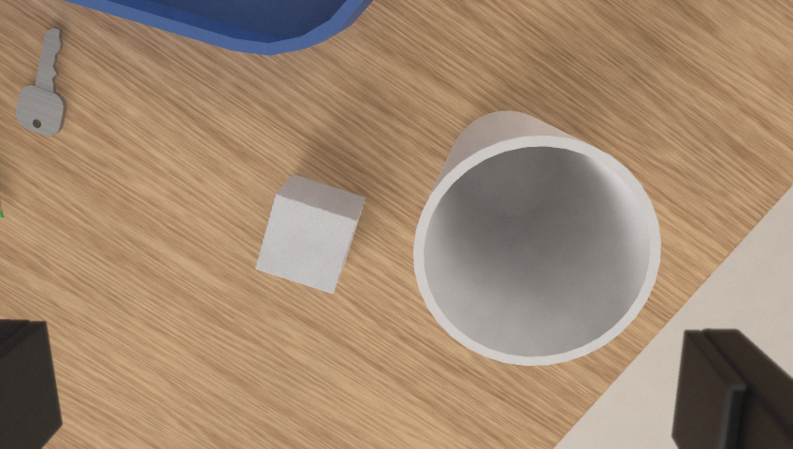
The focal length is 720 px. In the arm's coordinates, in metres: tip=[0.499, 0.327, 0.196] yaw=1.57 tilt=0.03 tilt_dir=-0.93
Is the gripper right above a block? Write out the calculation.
Block: at (309, 233)
Going straight down, the gripper lands at: (416, 129)
Gap right in the picture ≈ -0.042 m
Gap up in the picture ≈ -0.036 m
Picture right, in the arm's axes = (cos(yaw), sin(yaw)) = (cos(1.57), sin(1.57)) = (0.001, 1.000)
Picture up, in the arm's axes = (-sin(yaw), cos(yaw)) = (-1.000, 0.001)
Move = gap right · picture right + gap up · picture up = -0.042 · (0.001, 1.000) + (-0.036) · (-1.000, 0.001) = (0.036, -0.042) m
Goal = tip + move = (0.499, 0.327) + (0.036, -0.042) = (0.535, 0.285) m
Length of the move = √(0.036² + (-0.042)²) = 0.055 m
Lined up (within 0.02 m)? 0.055 ≥ 0.02, so no
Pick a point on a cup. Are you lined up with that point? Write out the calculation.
Cup: at (534, 243)
Going straight down, the gripper lands at: (416, 129)
Gap right in the picture ≈ 0.049 m
Gap up in the picture ≈ -0.039 m
Picture right, in the arm's axes = (cos(yaw), sin(yaw)) = (cos(1.57), sin(1.57)) = (0.001, 1.000)
Picture up, in the arm's axes = (-sin(yaw), cos(yaw)) = (-1.000, 0.001)
Move = gap right · picture right + gap up · picture up = 0.049 · (0.001, 1.000) + (-0.039) · (-1.000, 0.001) = (0.039, 0.049) m
Goal = tip + move = (0.499, 0.327) + (0.039, 0.049) = (0.538, 0.376) m
Length of the move = √(0.039² + 0.049²) = 0.063 m
Lined up (within 0.02 m)? 0.063 ≥ 0.02, so no
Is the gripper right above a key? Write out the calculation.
Key: at (44, 92)
Going straight down, the gripper lands at: (416, 129)
Gap right in the picture ≈ -0.162 m
Gap up in the picture ≈ 0.016 m
Picture right, in the arm's axes = (cos(yaw), sin(yaw)) = (cos(1.57), sin(1.57)) = (0.001, 1.000)
Picture up, in the arm's axes = (-sin(yaw), cos(yaw)) = (-1.000, 0.001)
Move = gap right · picture right + gap up · picture up = -0.162 · (0.001, 1.000) + 0.016 · (-1.000, 0.001) = (-0.016, -0.162) m
Goal = tip + move = (0.499, 0.327) + (-0.016, -0.162) = (0.483, 0.165) m
Length of the move = √((-0.016)² + (-0.162)²) = 0.163 m
Lined up (within 0.02 m)? 0.163 ≥ 0.02, so no
